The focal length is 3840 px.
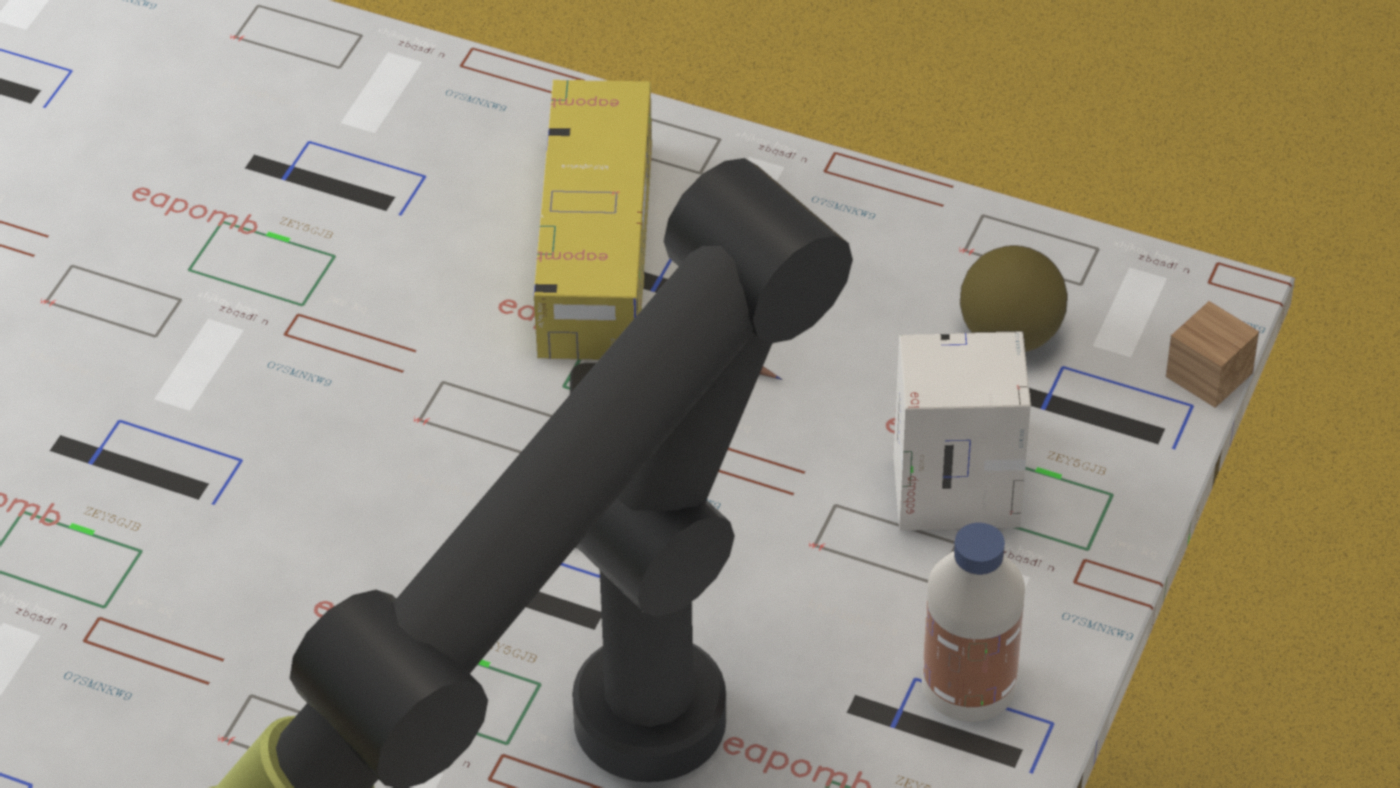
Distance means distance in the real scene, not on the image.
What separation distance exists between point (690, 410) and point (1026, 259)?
1.478ft

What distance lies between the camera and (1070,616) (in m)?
2.443

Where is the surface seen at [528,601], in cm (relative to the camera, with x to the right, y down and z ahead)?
(-9.2, 11.1, 205.4)

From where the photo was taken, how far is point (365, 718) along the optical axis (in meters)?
1.989

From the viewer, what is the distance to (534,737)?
2384mm

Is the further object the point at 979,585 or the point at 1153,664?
the point at 1153,664

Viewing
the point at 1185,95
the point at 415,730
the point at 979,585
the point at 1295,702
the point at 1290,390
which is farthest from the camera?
the point at 1185,95

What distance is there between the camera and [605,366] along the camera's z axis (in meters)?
2.090

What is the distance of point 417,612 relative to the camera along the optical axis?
2.018 m

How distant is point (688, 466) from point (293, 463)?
0.431 metres

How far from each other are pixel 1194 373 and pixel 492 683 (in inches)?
20.40

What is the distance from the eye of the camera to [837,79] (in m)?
3.858

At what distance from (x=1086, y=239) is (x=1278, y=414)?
94.8cm

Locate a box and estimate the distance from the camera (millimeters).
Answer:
[592, 216], 2590 millimeters

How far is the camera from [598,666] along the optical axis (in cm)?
237.6

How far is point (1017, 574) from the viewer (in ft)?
7.646

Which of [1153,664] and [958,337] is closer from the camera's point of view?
[958,337]

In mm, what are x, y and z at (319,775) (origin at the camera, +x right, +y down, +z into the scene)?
(-201, 202, 2032)
